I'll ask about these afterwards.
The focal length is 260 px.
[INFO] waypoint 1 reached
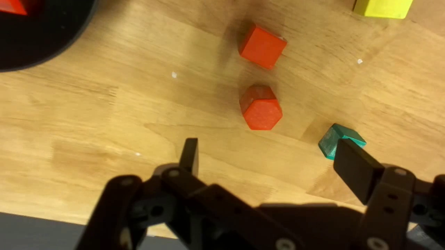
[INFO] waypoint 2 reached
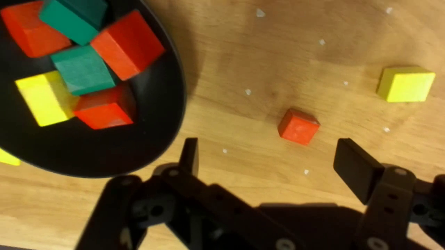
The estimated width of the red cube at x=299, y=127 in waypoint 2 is 3.7 cm.
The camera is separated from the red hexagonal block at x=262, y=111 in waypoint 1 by 23.7 cm.
